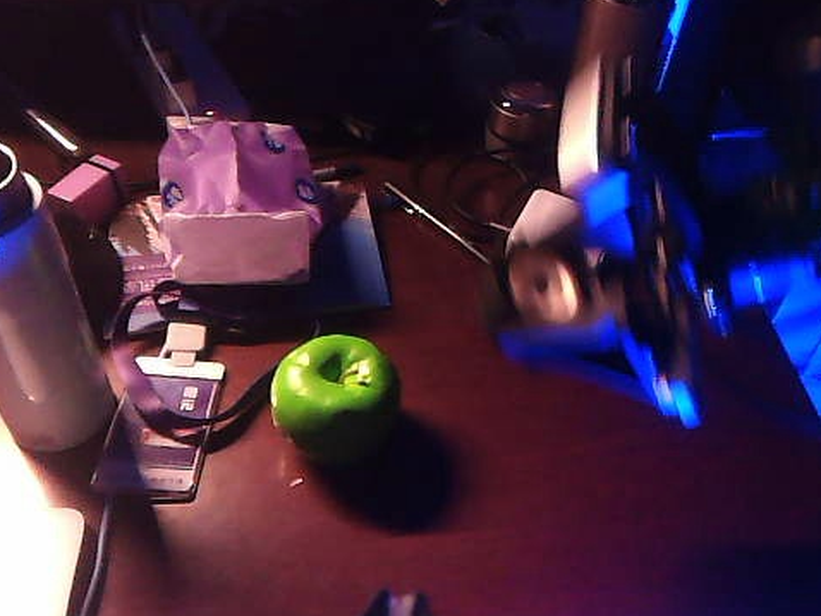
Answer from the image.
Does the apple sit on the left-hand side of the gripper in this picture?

Yep

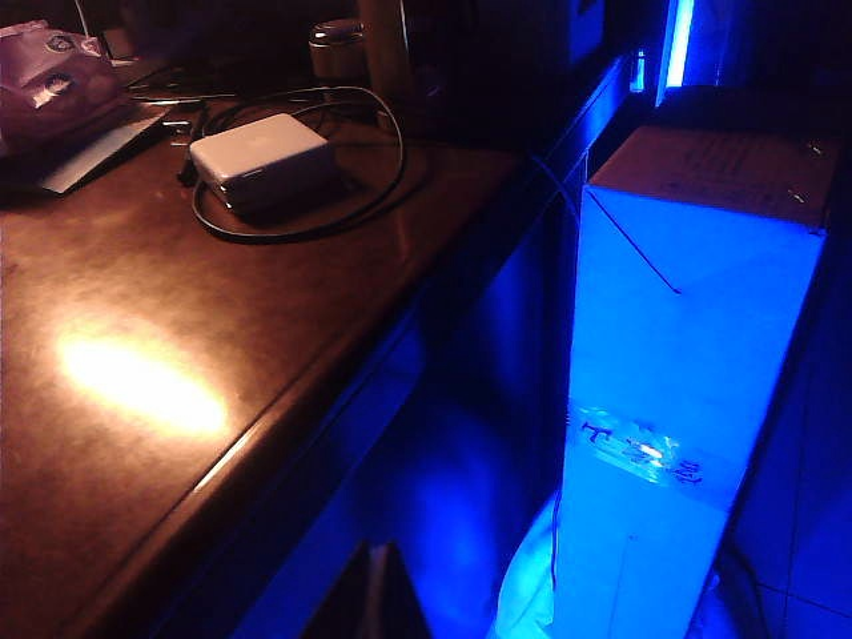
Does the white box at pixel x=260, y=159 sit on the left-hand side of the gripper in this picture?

Yep

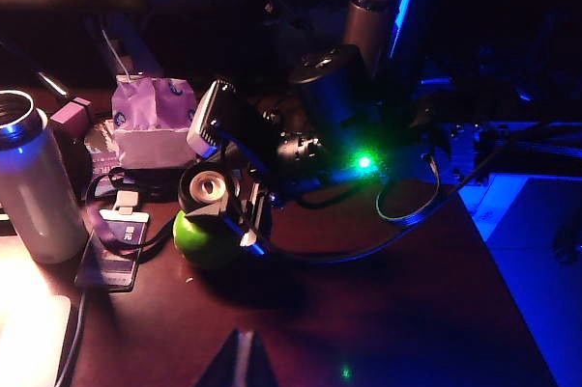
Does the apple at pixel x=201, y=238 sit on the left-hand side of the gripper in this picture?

Yep

